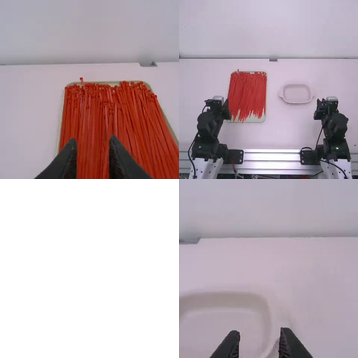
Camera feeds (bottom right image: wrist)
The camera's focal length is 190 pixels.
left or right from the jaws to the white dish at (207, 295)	Left.
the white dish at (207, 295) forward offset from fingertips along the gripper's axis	0.234m.
